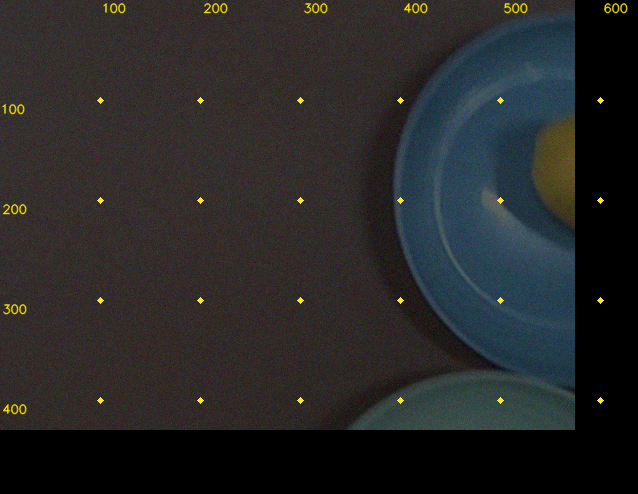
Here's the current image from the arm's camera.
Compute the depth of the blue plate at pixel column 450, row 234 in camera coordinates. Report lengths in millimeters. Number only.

477

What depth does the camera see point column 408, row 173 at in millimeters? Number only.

467

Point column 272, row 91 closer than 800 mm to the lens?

yes

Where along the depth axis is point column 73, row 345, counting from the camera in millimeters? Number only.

457

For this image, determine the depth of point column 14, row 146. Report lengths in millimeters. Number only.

456

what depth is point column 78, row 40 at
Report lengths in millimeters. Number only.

462

